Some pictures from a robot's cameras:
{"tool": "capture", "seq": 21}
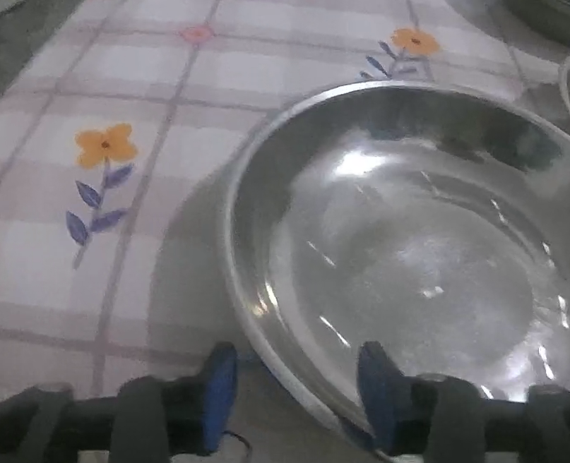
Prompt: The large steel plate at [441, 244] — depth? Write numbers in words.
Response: twenty-one centimetres

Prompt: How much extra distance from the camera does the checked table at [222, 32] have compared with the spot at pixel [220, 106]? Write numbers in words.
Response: five centimetres

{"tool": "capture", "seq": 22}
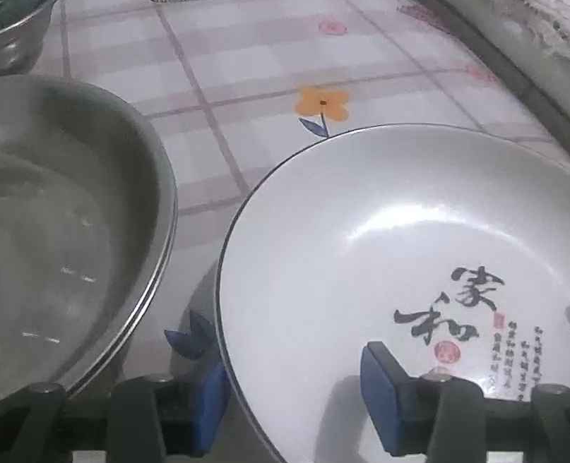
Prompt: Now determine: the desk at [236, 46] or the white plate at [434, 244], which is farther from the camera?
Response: the desk

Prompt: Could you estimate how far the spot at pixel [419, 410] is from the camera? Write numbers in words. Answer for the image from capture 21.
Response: ten centimetres

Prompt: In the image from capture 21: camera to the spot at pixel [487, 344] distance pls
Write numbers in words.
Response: eighteen centimetres

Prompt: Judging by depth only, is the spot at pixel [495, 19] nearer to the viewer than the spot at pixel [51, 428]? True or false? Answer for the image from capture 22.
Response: false

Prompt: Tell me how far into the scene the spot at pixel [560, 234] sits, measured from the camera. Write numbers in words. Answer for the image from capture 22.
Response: twenty-one centimetres

